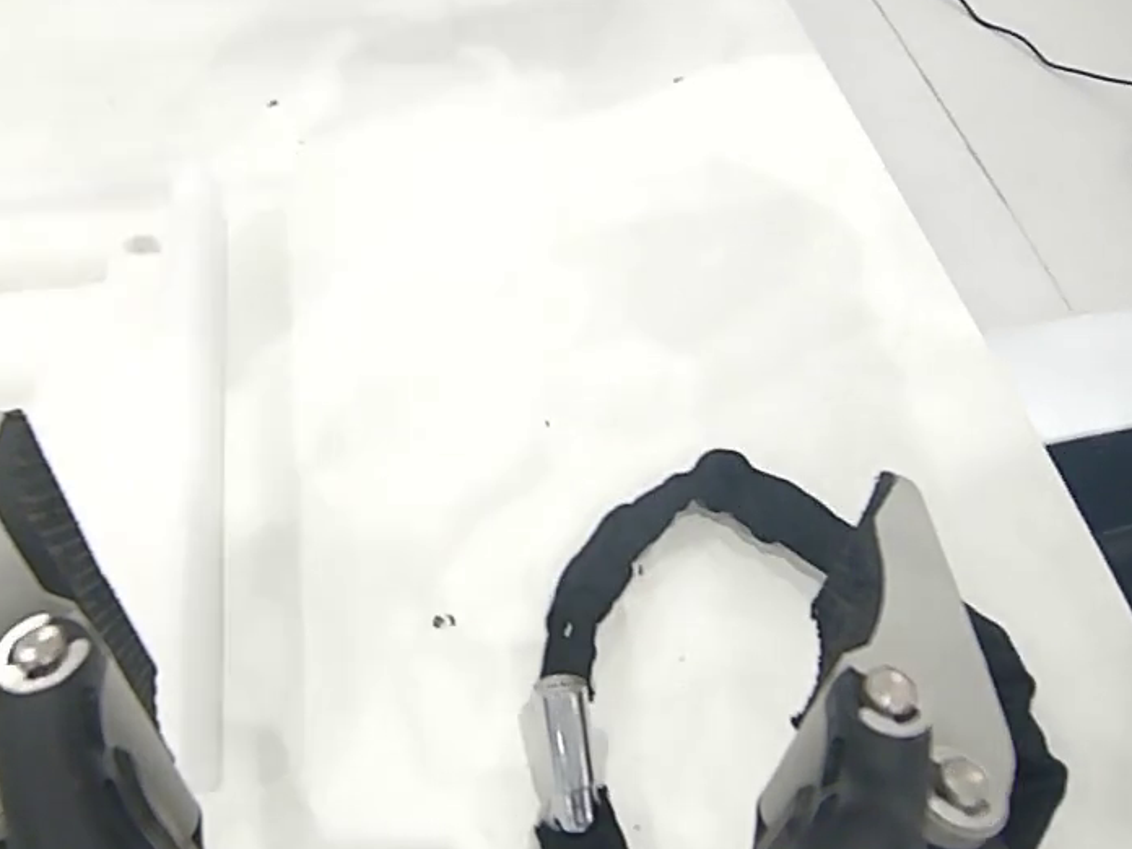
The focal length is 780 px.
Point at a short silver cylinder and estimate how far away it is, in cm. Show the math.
Pixel: (565, 742)
Edge pixels: (563, 675), (566, 831)
Apparent size = √((566 − 563)² + (831 − 675)²) = 156 px
Actual size ≈ 5.2 cm
Depth = focal length × actual size / apparent size = 780 × 5.2 / 156 = 26.0 cm
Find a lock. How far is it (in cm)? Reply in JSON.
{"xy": [597, 571], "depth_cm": 31.2}
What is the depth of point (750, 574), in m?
0.329
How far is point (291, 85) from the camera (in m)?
0.491
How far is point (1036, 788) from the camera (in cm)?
26.3
